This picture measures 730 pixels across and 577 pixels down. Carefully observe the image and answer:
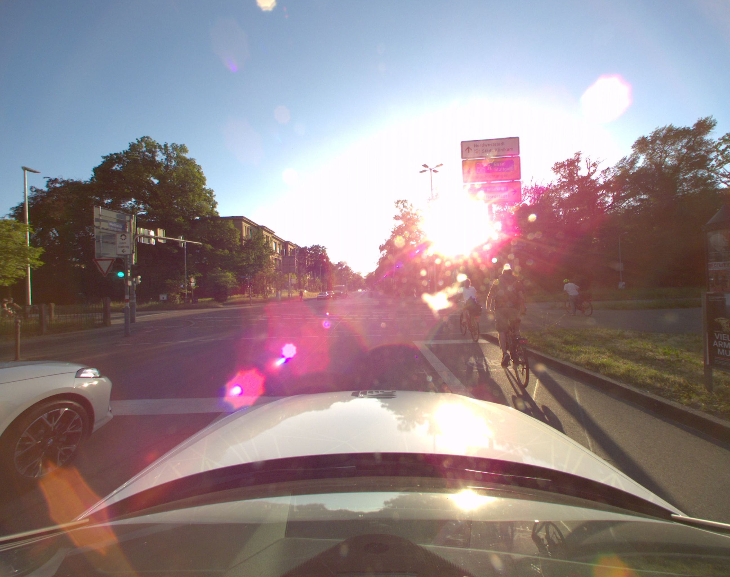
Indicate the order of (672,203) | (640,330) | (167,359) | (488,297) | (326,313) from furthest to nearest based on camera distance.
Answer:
(672,203) > (326,313) > (640,330) > (167,359) > (488,297)

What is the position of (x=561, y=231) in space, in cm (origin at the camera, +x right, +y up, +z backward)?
(2535, 722, -3622)

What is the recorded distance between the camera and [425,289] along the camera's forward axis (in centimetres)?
4410

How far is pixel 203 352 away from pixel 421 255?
38.5 m

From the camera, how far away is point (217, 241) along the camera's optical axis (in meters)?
54.0

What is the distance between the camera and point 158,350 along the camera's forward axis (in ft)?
25.5

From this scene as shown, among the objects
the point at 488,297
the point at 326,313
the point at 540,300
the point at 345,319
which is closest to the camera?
the point at 488,297

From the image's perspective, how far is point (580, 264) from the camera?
36220 mm

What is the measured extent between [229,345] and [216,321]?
29.5ft

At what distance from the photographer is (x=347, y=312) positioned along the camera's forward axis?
17.6 m

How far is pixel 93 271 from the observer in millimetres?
50897

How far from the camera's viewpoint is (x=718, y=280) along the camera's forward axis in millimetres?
14768

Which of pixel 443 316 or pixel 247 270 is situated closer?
pixel 443 316

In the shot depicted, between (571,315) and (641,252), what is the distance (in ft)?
126

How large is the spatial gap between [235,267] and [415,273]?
29.8m

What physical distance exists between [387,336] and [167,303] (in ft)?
131

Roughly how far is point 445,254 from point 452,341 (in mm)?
34795

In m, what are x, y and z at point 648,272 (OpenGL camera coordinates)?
(39.62, 1.96, -38.90)

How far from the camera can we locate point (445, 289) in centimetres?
4332

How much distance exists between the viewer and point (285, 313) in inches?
750

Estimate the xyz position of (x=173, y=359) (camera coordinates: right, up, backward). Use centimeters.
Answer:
(-472, -172, -656)

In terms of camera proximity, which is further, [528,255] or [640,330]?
[528,255]

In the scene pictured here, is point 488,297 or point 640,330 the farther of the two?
point 640,330
